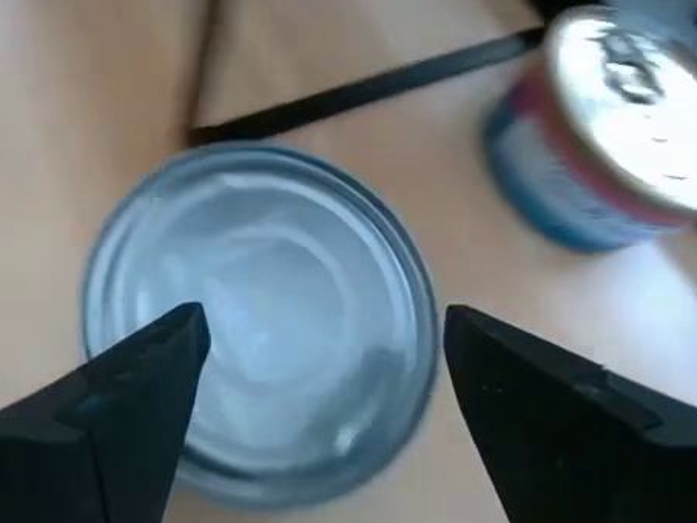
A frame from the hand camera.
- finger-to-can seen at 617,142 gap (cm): 12.2
